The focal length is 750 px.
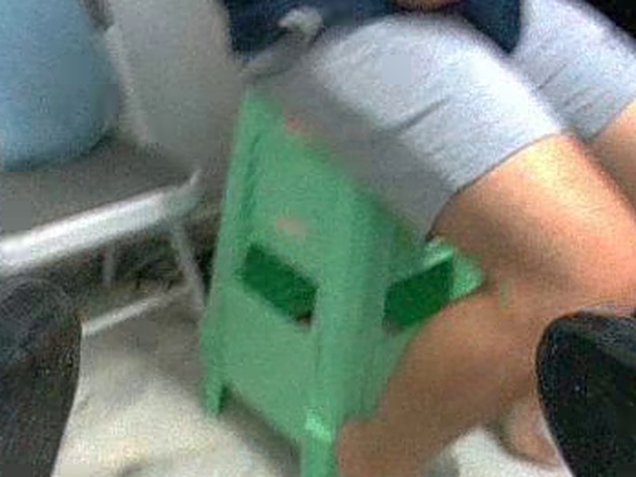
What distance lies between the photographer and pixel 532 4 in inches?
33.16

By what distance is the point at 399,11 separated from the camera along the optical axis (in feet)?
2.389

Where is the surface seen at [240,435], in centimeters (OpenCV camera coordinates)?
(-12.3, 31.3, 115.2)

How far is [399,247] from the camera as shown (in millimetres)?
904

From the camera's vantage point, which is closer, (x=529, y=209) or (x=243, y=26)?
(x=529, y=209)

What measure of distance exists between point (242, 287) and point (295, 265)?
111 millimetres

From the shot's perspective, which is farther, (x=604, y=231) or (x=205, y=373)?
(x=205, y=373)

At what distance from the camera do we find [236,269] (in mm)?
1048

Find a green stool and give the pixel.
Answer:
(313, 291)

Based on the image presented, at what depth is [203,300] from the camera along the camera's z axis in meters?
1.232

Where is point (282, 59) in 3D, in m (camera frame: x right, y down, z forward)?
(-0.037, -0.182, 0.774)

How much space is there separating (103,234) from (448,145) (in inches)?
20.11

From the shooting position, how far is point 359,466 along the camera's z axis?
0.903 m

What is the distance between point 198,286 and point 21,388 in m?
1.170

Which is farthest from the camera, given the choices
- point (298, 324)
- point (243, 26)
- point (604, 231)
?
point (298, 324)

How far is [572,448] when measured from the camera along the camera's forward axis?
0.097 m

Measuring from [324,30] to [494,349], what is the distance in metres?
0.349

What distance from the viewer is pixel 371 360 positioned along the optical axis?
3.156 ft
